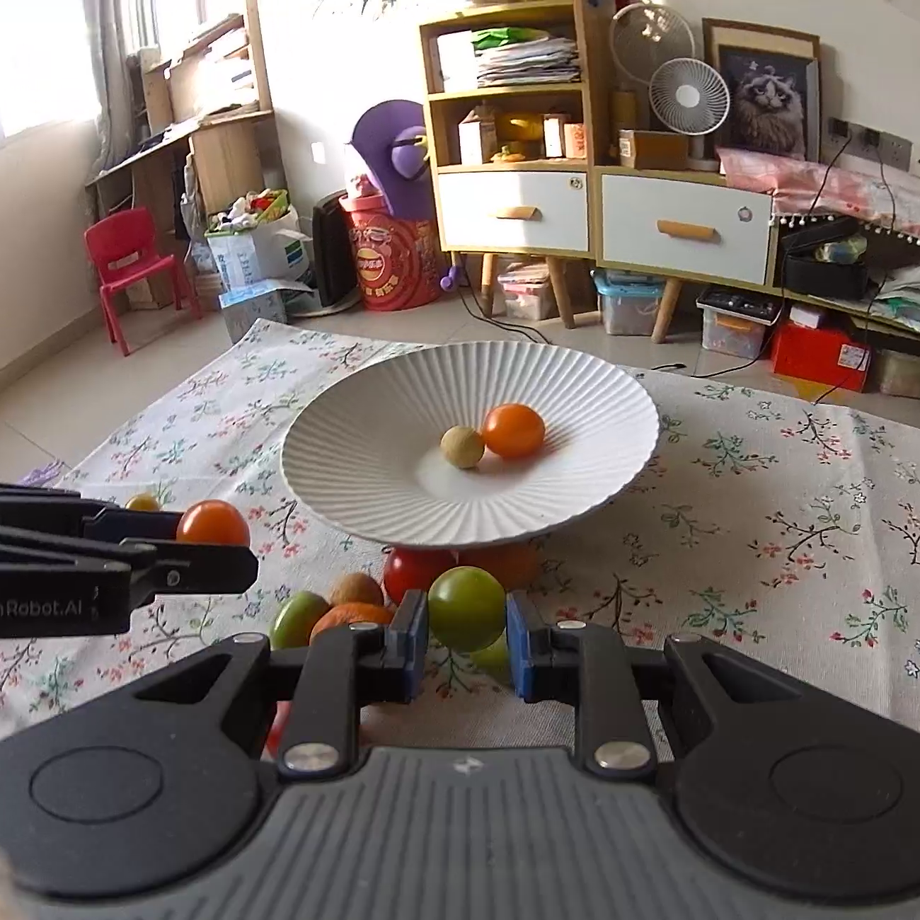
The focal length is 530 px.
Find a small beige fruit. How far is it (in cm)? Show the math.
Position in the image: (463, 446)
Edges: (447, 430), (478, 462)
Apparent size = √((478 - 447)² + (462 - 430)²) = 45 px
Real size ≈ 2.5 cm
Depth = focal length × real size / apparent size = 530 × 2.5 / 45 = 29.4 cm
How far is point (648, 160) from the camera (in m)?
0.864
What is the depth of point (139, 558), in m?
0.119
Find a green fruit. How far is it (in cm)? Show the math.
Position in the image: (467, 609)
Edges: (466, 566), (466, 653)
Apparent size = 653 - 566 = 87 px
Real size ≈ 2.4 cm
Depth = focal length × real size / apparent size = 530 × 2.4 / 87 = 14.6 cm
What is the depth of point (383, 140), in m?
1.111
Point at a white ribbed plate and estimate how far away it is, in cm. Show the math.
Position in the image: (357, 496)
Edges: (281, 464), (659, 426)
Apparent size = √((659 - 281)² + (464 - 426)²) = 380 px
Real size ≈ 19.9 cm
Depth = focal length × real size / apparent size = 530 × 19.9 / 380 = 27.8 cm
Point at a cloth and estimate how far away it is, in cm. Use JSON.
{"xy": [824, 567], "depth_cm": 22.1}
